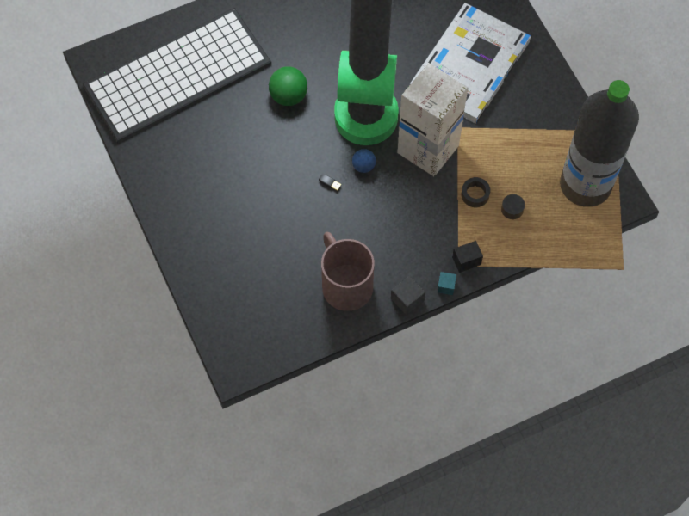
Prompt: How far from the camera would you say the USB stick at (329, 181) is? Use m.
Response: Roughly 2.34 metres.

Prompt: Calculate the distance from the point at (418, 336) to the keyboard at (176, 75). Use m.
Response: Close to 0.91 metres.

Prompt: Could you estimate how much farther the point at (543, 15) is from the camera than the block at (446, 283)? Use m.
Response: Approximately 1.12 metres.

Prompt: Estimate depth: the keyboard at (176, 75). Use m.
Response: About 2.42 metres from the camera.

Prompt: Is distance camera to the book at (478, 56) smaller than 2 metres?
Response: No.

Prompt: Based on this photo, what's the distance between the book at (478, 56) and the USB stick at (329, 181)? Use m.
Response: ~0.35 metres

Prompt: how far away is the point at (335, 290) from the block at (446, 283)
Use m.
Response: It's about 0.19 metres.

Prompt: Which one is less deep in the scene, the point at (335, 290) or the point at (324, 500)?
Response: It's the point at (335, 290).

